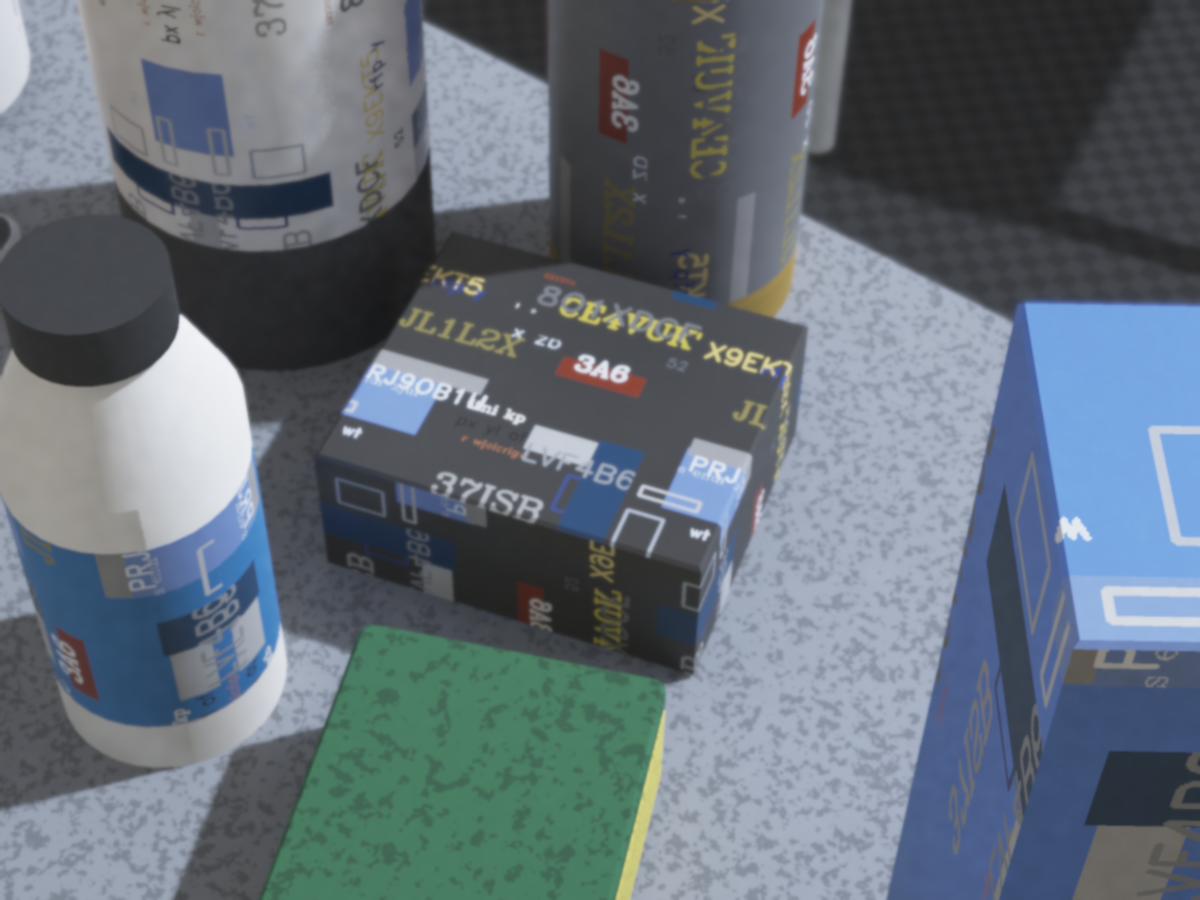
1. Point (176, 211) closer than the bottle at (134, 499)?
no
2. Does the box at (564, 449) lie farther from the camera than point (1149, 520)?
yes
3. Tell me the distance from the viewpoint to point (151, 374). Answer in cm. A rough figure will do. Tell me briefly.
Somewhere near 39 centimeters.
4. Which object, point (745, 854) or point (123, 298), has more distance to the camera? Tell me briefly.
That would be point (745, 854).
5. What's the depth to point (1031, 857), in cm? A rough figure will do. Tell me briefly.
Its depth is about 30 centimeters.
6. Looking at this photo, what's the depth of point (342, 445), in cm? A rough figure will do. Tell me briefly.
Around 46 centimeters.
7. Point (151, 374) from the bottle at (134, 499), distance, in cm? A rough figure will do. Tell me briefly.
approx 2 centimeters
